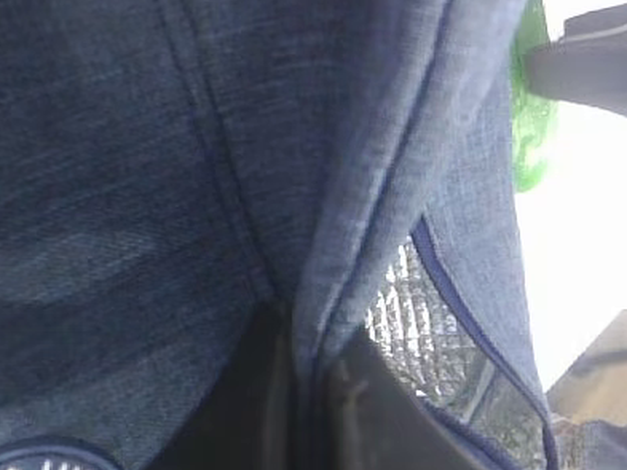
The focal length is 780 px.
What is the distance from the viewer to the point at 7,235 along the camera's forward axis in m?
0.109

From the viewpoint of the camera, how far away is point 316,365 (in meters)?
0.101

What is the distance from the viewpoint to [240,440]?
83mm

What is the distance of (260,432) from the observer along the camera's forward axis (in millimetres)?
84

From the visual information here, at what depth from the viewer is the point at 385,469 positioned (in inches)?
3.07

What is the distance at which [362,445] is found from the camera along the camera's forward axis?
0.082m

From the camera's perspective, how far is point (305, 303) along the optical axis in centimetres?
10.8

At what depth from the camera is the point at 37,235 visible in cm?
11.2

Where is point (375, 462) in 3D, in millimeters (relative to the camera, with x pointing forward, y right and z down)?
(79, 6, 22)

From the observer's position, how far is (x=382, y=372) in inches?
3.84
